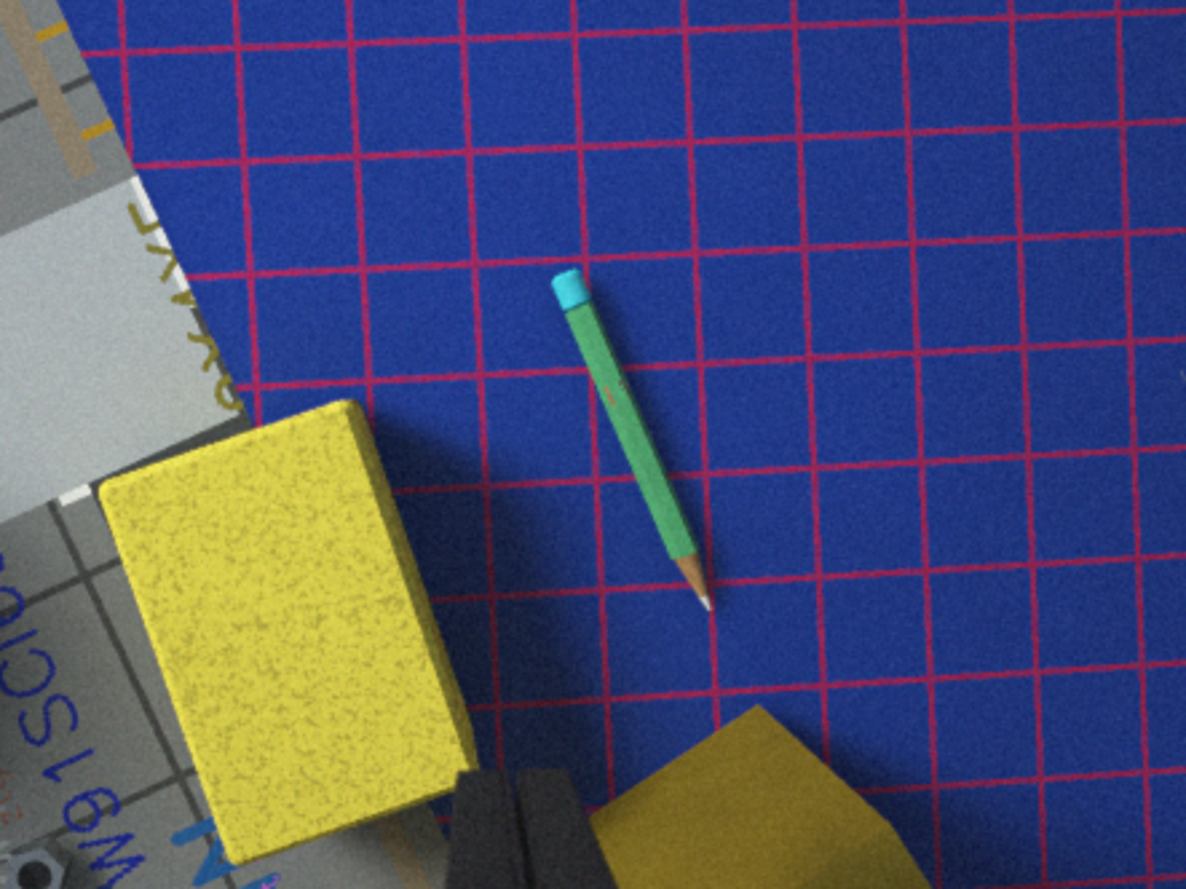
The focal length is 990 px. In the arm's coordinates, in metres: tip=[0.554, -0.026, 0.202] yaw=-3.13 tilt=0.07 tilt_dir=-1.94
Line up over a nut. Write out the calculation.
Nut: pixel (28, 882)
Going straight down, the gripper lands at: (466, 616)
Gap right in the image ≈ -0.107 m
Gap up in the image ≈ -0.064 m
Image right, in the arm's axes = (cos(yaw), sin(yaw)) = (cos(-3.13), sin(-3.13)) = (-1.000, -0.012)
Image up, in the arm's axes = (-sin(yaw), cos(yaw)) = (0.012, -1.000)
Move = gap right * image right + gap up * image up = -0.107 * (-1.000, -0.012) + (-0.064) * (0.012, -1.000) = (0.106, 0.065) m
Target = tip + move = (0.554, -0.026) + (0.106, 0.065) = (0.660, 0.039) m
Length of the move = sqrt(0.106^2 + 0.065^2) = 0.124 m
Lined up already (within 0.02 m)? 0.124 >= 0.02, so no
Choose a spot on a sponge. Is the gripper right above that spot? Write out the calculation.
Sponge: pixel (293, 630)
Going straight down, the gripper lands at: (466, 616)
Gap right in the image ≈ -0.038 m
Gap up in the image ≈ 0.005 m
Image right, in the arm's axes = (cos(yaw), sin(yaw)) = (cos(-3.13), sin(-3.13)) = (-1.000, -0.012)
Image up, in the arm's axes = (-sin(yaw), cos(yaw)) = (0.012, -1.000)
Move = gap right * image right + gap up * image up = -0.038 * (-1.000, -0.012) + 0.005 * (0.012, -1.000) = (0.038, -0.005) m
Target = tip + move = (0.554, -0.026) + (0.038, -0.005) = (0.592, -0.031) m
Length of the move = sqrt(0.038^2 + (-0.005)^2) = 0.038 m
Lined up (within 0.02 m)? 0.038 >= 0.02, so no
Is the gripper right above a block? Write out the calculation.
Block: pixel (801, 863)
Going straight down, the gripper lands at: (466, 616)
Gap right in the image ≈ 0.061 m
Gap up in the image ≈ -0.033 m
Image right, in the arm's axes = (cos(yaw), sin(yaw)) = (cos(-3.13), sin(-3.13)) = (-1.000, -0.012)
Image up, in the arm's axes = (-sin(yaw), cos(yaw)) = (0.012, -1.000)
Move = gap right * image right + gap up * image up = 0.061 * (-1.000, -0.012) + (-0.033) * (0.012, -1.000) = (-0.061, 0.032) m
Target = tip + move = (0.554, -0.026) + (-0.061, 0.032) = (0.493, 0.006) m
Length of the move = sqrt((-0.061)^2 + 0.032^2) = 0.069 m
Lined up (within 0.02 m)? 0.069 >= 0.02, so no
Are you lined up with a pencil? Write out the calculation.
Pencil: pixel (630, 427)
Going straight down, the gripper lands at: (466, 616)
Gap right in the image ≈ 0.041 m
Gap up in the image ≈ 0.048 m
Image right, in the arm's axes = (cos(yaw), sin(yaw)) = (cos(-3.13), sin(-3.13)) = (-1.000, -0.012)
Image up, in the arm's axes = (-sin(yaw), cos(yaw)) = (0.012, -1.000)
Move = gap right * image right + gap up * image up = 0.041 * (-1.000, -0.012) + 0.048 * (0.012, -1.000) = (-0.040, -0.048) m
Target = tip + move = (0.554, -0.026) + (-0.040, -0.048) = (0.514, -0.074) m
Length of the move = sqrt((-0.040)^2 + (-0.048)^2) = 0.062 m
Lined up (within 0.02 m)? 0.062 >= 0.02, so no
